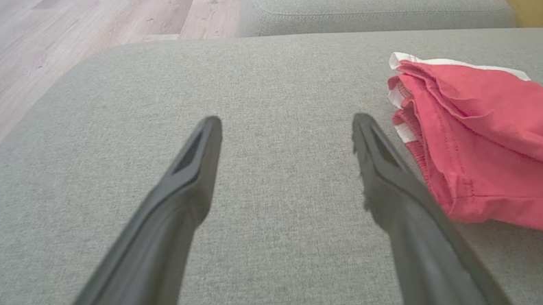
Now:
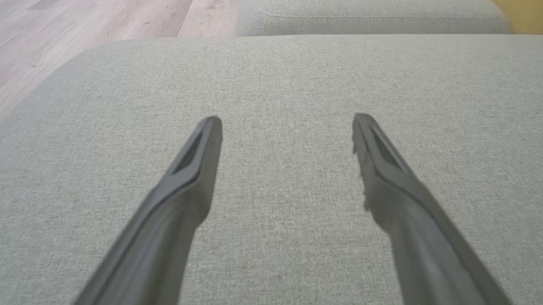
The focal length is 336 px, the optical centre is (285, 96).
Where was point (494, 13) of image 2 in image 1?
[499, 5]
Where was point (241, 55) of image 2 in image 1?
[244, 59]
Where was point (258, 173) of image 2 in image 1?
[262, 182]
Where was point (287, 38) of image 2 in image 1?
[289, 39]
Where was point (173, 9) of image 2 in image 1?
[175, 5]
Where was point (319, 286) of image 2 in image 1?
[323, 297]
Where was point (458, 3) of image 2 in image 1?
out of view
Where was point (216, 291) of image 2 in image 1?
[223, 303]
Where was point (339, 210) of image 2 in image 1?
[342, 220]
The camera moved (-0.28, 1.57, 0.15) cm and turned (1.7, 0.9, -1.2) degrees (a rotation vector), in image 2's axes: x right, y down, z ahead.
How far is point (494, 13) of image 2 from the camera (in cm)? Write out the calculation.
Same point in image 1: (499, 5)
Lens distortion: small
With the camera's turn undone = (499, 5) rotated by (-1.7, -0.9, 1.2) degrees = (492, 21)
Disparity in y = 21 - 13 = 8 px, too small to triangulate
Estimated depth ≈ 69.6 cm
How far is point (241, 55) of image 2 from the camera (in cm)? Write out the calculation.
Same point in image 1: (244, 59)
Lens distortion: small
With the camera's turn undone = (244, 59) rotated by (-1.7, -0.9, 1.2) degrees = (239, 68)
Disparity in y = 68 - 55 = 13 px
Pixels from centre = 68 - 96 = -28 px
Depth = (focal length × move down - pixels from centre × move ahead) / disparity = (336 × 1.57 - (-28) × 0.15) / 13 = (527.52 - (-4.2)) / 13 = 531.72 / 13 = 40.9 cm
